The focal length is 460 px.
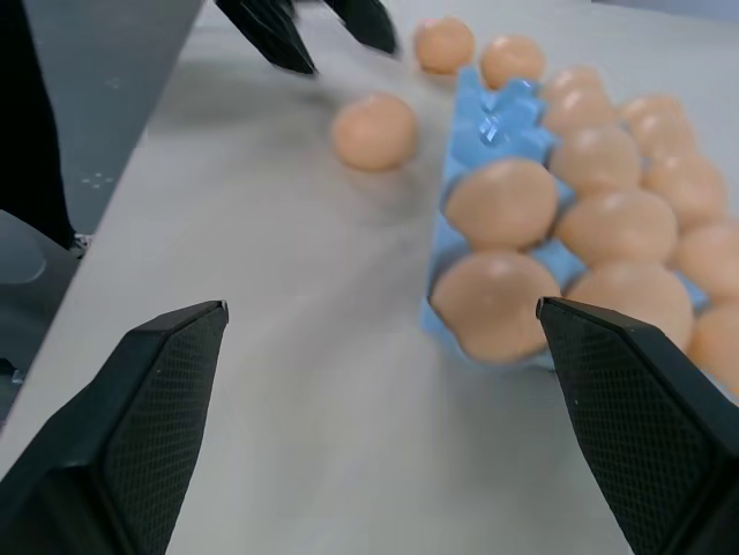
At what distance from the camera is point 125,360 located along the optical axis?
0.067 metres

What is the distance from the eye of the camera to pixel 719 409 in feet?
0.194

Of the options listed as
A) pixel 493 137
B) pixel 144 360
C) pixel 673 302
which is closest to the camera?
pixel 144 360

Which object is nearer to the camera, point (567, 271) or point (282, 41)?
point (567, 271)

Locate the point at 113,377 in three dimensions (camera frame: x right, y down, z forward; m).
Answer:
(-0.035, 0.014, 0.064)

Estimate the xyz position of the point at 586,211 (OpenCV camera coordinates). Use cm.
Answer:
(8.6, -2.5, 17.5)

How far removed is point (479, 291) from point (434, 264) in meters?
0.029

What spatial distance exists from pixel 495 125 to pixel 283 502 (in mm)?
203

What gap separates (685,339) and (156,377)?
16.0 cm

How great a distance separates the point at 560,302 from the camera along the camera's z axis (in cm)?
9.7

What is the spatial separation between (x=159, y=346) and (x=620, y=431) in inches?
2.93

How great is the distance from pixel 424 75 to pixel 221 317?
318 mm

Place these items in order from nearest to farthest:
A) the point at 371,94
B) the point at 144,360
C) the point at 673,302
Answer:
the point at 144,360 → the point at 673,302 → the point at 371,94

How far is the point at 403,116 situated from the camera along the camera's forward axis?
0.241 m

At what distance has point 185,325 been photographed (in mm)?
82

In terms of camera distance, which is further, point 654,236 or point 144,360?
point 654,236

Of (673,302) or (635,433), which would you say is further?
(673,302)

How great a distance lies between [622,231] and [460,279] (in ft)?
0.215

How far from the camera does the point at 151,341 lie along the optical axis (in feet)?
0.233

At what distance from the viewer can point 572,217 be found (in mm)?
178

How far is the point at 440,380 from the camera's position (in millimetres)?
180

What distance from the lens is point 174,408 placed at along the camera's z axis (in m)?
0.072

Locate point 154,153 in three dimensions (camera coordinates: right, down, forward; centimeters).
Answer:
(-11.9, -7.0, 25.8)
